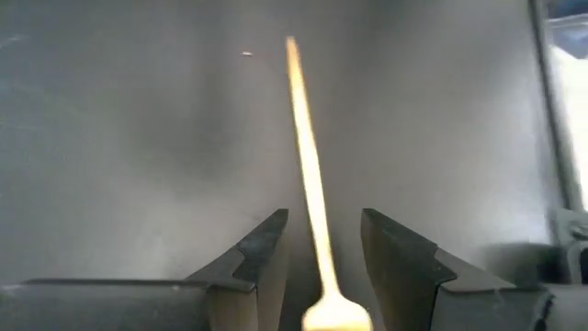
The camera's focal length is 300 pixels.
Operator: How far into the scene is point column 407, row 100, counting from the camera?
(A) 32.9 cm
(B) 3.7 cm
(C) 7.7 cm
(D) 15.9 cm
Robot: (D)
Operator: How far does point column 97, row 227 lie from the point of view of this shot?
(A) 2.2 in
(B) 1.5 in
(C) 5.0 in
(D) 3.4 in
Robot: (C)
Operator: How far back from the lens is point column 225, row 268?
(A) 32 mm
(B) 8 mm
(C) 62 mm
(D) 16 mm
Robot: (C)
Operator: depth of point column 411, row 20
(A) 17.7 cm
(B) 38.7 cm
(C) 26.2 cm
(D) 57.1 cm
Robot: (A)
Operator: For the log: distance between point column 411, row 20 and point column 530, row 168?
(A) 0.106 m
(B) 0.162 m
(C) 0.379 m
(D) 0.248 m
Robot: (A)
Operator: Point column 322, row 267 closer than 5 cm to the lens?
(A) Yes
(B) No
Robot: (B)
